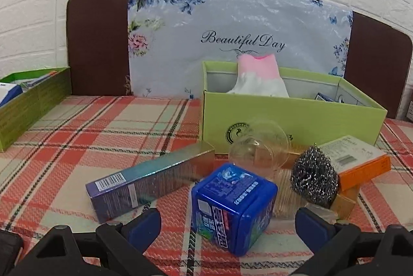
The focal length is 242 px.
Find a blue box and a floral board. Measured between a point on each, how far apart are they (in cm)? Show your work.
Blue box: pixel (234, 207), depth: about 17.2 cm
Floral board: pixel (240, 38), depth: about 44.5 cm
Difference in the image plane: about 26.5 cm
Depth difference = 44.5 - 17.2 = 27.3 cm
Total distance = sqrt(difference in the image plane^2 + depth difference^2) = sqrt(26.5^2 + 27.3^2) = 38.0 cm
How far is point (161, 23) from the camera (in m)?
0.417
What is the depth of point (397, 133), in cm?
44.2
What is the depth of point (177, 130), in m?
0.363
